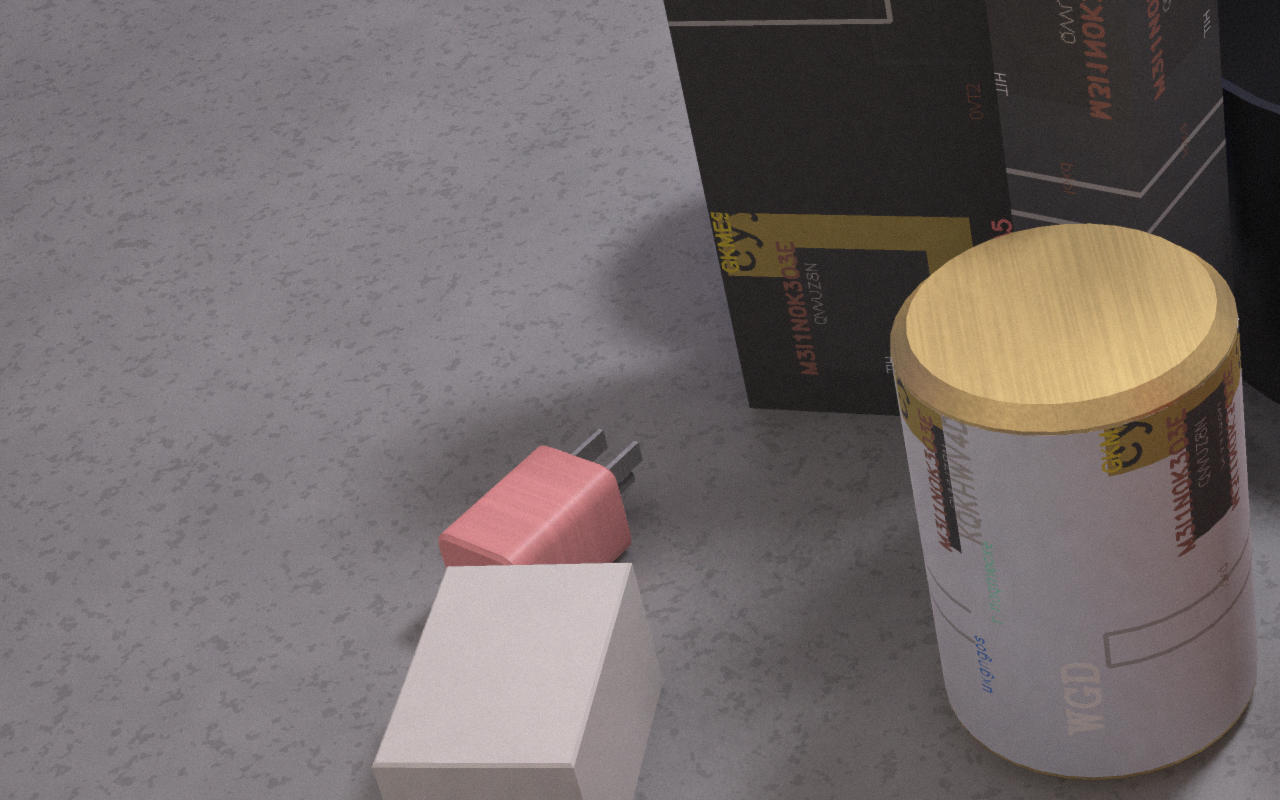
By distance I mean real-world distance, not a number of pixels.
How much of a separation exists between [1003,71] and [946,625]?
13.0 cm

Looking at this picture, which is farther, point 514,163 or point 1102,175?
point 514,163

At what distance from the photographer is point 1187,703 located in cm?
53.2

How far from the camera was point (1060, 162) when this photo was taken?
56.2cm

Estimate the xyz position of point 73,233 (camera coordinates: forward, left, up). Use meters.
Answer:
(0.848, 0.203, 0.060)

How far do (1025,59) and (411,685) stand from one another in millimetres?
205

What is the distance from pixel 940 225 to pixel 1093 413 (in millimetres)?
151

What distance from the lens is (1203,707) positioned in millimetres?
535

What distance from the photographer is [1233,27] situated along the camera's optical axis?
68.8 cm

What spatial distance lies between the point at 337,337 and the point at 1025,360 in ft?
1.043

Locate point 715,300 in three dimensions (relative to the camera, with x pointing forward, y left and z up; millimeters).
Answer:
(735, -23, 31)

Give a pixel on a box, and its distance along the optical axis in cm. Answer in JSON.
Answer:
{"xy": [525, 688], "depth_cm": 54.8}

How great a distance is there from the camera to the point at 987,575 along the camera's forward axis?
1.692 feet

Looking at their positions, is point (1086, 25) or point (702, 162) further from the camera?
point (702, 162)

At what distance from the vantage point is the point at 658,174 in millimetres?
802

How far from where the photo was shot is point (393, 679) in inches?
24.53

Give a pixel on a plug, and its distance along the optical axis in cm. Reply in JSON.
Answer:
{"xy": [549, 511], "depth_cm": 62.0}

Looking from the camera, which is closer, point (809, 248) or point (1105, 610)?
point (1105, 610)

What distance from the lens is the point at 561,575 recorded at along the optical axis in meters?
0.578
